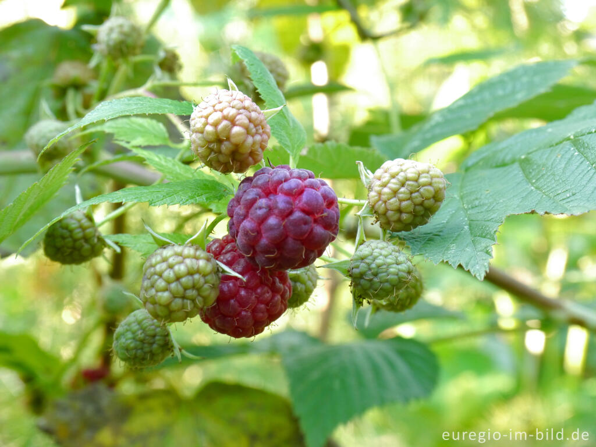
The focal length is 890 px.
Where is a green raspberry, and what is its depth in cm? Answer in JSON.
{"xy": [405, 194], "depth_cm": 14.6}
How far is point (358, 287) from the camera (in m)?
0.150
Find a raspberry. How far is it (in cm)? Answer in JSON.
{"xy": [283, 217], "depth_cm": 14.3}
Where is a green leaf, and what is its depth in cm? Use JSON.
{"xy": [156, 197], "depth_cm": 14.7}
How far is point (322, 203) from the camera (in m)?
0.143
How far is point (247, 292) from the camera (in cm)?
14.9
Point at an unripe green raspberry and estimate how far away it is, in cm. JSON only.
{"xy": [229, 131], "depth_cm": 14.2}
